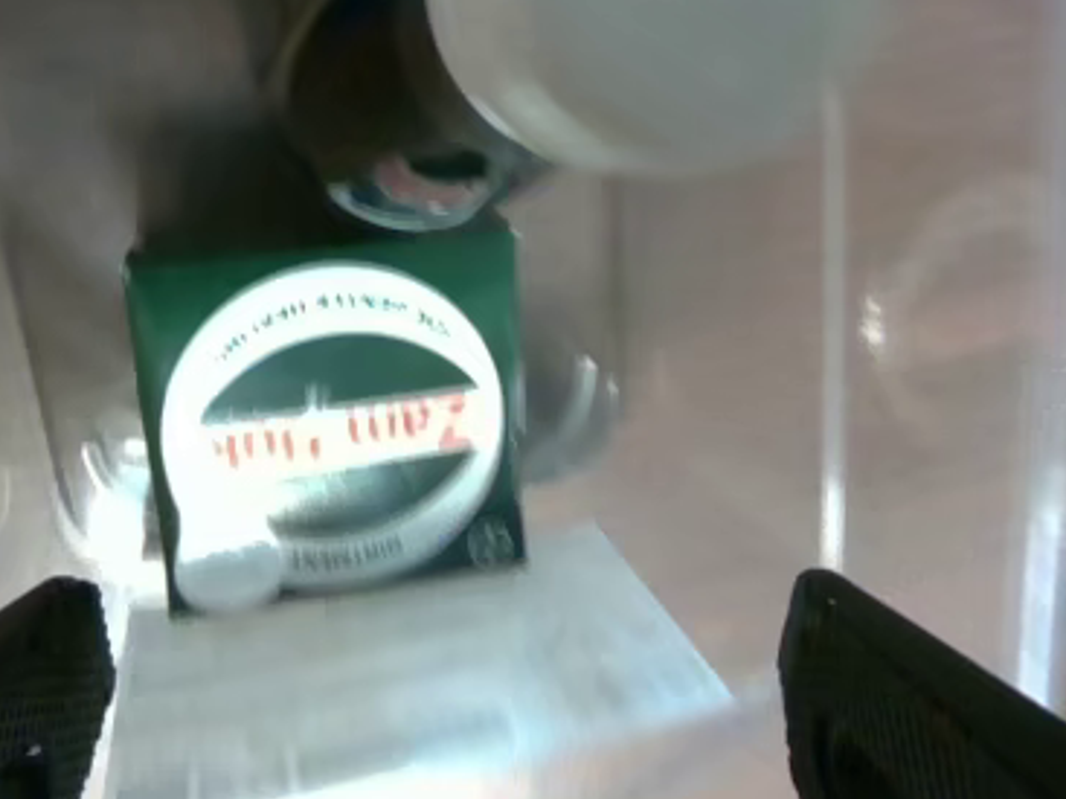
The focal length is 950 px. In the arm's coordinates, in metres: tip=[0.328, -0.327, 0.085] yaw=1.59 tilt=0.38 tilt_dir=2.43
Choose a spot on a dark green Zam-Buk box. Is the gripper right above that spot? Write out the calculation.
Dark green Zam-Buk box: at (329, 358)
Where the gripper would land: (325, 443)
Offset right in the image ≈ 0.000 m
Offset up in the image ≈ 0.014 m
Image right, in the arm's axes = (cos(yaw), sin(yaw)) = (cos(1.59), sin(1.59)) = (-0.019, 1.000)
Image up, in the arm's axes = (-sin(yaw), cos(yaw)) = (-1.000, -0.019)
Move = offset right · image right + offset up · image up = 0.000 · (-0.019, 1.000) + 0.014 · (-1.000, -0.019) = (-0.014, 0.000) m
New position = tip + move = (0.328, -0.327) + (-0.014, 0.000) = (0.314, -0.327) m
Length of the move = √((-0.014)² + 0.000²) = 0.014 m
Lined up (within 0.02 m)? 0.014 < 0.02, so yes
